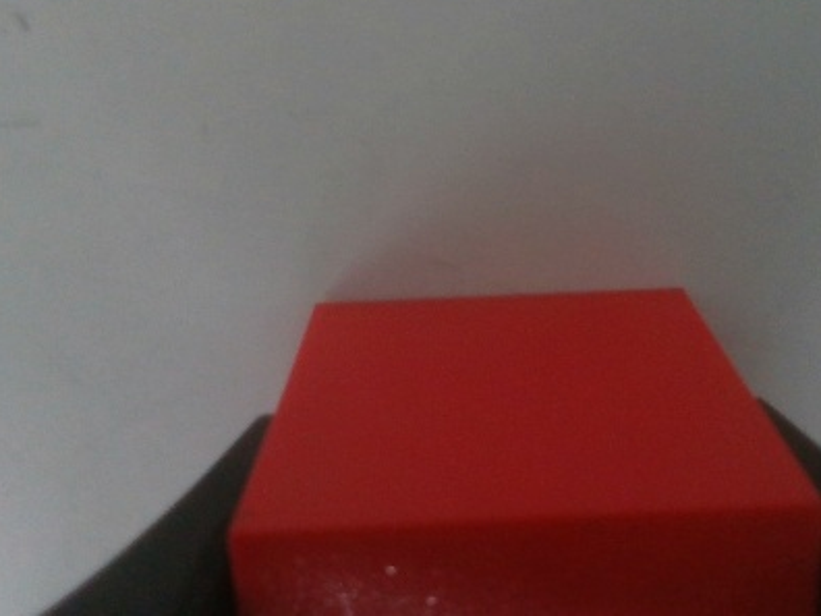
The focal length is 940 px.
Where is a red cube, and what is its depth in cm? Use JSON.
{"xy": [525, 461], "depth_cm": 9.2}
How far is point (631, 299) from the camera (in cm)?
12.8
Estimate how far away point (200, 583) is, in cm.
8.1
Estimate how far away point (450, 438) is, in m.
0.096
